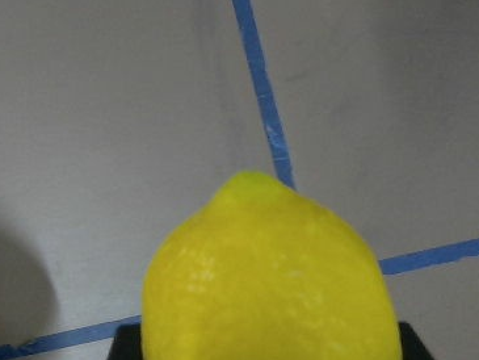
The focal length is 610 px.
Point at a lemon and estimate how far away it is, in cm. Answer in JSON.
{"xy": [272, 350], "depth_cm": 12.1}
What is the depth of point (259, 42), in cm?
34.3
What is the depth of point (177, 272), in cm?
13.5
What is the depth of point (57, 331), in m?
0.373
